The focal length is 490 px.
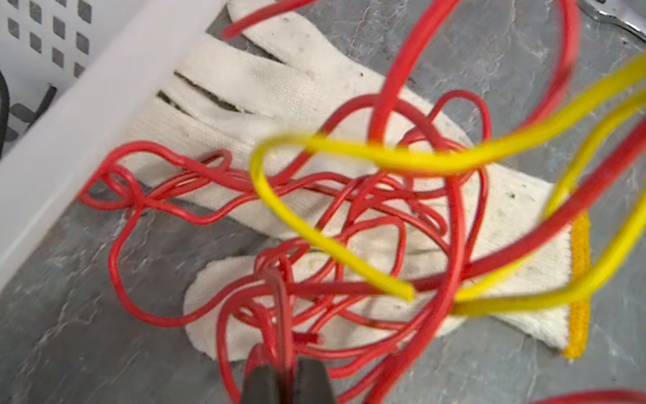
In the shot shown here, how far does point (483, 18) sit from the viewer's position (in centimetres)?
27.6

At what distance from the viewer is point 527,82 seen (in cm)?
26.7

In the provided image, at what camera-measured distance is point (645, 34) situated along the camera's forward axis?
303 millimetres

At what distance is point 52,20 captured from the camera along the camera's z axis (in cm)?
16.0

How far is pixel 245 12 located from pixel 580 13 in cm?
20.7

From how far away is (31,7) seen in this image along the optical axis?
161 millimetres

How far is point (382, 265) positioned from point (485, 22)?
6.08 inches

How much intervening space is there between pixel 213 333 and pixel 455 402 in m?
0.091

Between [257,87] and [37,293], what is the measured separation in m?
0.111

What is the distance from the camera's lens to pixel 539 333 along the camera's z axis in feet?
0.698

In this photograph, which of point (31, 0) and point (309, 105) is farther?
point (309, 105)

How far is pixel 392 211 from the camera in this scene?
7.56 inches

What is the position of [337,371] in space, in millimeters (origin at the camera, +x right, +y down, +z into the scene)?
(4, 52, 181)

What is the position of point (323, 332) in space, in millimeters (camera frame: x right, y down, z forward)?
(-1, 41, 186)

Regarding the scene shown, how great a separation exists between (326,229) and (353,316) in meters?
0.030

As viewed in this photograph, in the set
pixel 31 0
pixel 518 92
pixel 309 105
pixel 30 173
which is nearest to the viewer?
pixel 30 173

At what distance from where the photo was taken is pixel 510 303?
0.196 m

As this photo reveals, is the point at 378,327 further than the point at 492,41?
No

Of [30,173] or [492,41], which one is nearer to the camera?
[30,173]

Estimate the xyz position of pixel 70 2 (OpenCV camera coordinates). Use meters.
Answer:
(-0.085, -0.062, 0.151)

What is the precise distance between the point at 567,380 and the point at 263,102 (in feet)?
0.513

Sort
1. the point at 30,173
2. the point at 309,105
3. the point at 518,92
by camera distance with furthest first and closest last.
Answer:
the point at 518,92, the point at 309,105, the point at 30,173

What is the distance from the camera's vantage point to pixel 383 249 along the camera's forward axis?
0.656 feet
